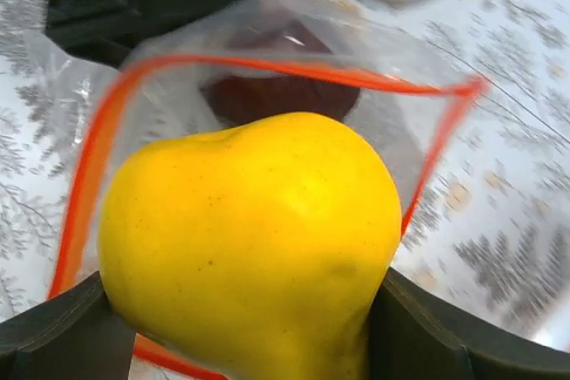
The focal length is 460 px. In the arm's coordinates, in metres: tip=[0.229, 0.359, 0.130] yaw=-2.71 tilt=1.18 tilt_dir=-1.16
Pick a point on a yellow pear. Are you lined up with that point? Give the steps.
Yellow pear: at (249, 259)
Spot straight below the gripper: (250, 264)
Offset right in the image ≈ -0.002 m
Offset up in the image ≈ -0.009 m
Image right, in the arm's axes = (cos(yaw), sin(yaw)) = (cos(-2.71), sin(-2.71)) = (-0.908, -0.418)
Image up, in the arm's axes = (-sin(yaw), cos(yaw)) = (0.418, -0.908)
Move = offset right × image right + offset up × image up = -0.002 × (-0.908, -0.418) + (-0.009) × (0.418, -0.908) = (-0.002, 0.009) m
Target = tip + move = (0.229, 0.359) + (-0.002, 0.009) = (0.227, 0.368) m
Distance to move = √((-0.002)² + 0.009²) = 0.009 m
Lined up (within 0.02 m)? 0.009 < 0.02, so yes
